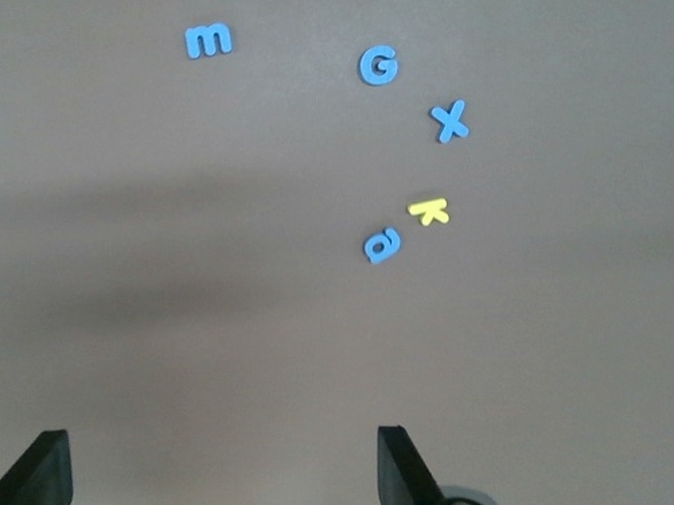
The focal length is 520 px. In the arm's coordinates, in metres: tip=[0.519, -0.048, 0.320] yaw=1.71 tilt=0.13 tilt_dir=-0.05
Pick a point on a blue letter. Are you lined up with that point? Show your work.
Blue letter: at (207, 34)
Spot straight below the gripper: (252, 227)
Gap right in the picture ≈ -0.035 m
Gap up in the picture ≈ 0.167 m
Picture right, in the arm's axes = (cos(yaw), sin(yaw)) = (cos(1.71), sin(1.71)) = (-0.139, 0.990)
Picture up, in the arm's axes = (-sin(yaw), cos(yaw)) = (-0.990, -0.139)
Move = gap right × picture right + gap up × picture up = -0.035 × (-0.139, 0.990) + 0.167 × (-0.990, -0.139) = (-0.160, -0.058) m
New position = tip + move = (0.519, -0.048) + (-0.160, -0.058) = (0.359, -0.106) m
Distance to move = √((-0.160)² + (-0.058)²) = 0.170 m
Lined up (within 0.02 m)? 0.170 ≥ 0.02, so no
